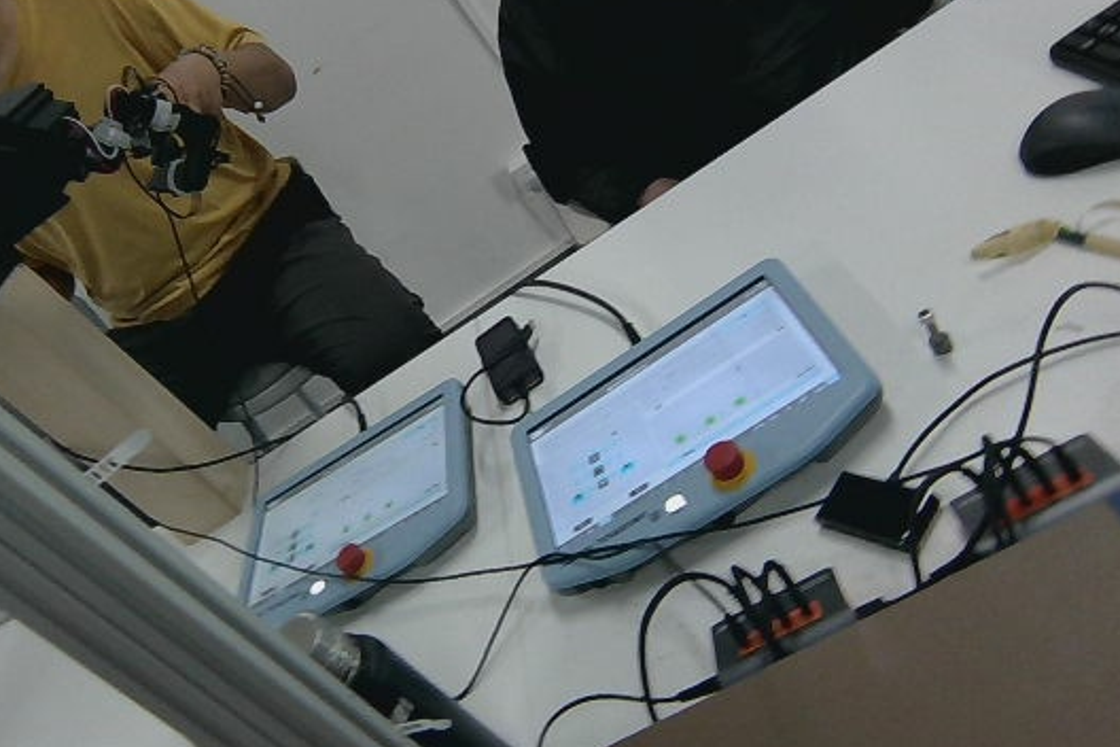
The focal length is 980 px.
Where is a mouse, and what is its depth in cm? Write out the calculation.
Location: (1087, 130)
Opposite edges: (1071, 96), (1088, 166)
Apparent size = √((1088 − 1071)² + (166 − 96)²) = 72 px
Actual size ≈ 5.8 cm
Distance from the camera = focal length × actual size ÷ apparent size = 980 × 5.8 ÷ 72 = 78.9 cm
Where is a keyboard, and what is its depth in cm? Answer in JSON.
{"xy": [1097, 47], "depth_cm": 82.9}
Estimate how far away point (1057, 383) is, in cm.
65.9
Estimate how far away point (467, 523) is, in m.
0.921
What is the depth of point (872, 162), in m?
0.943
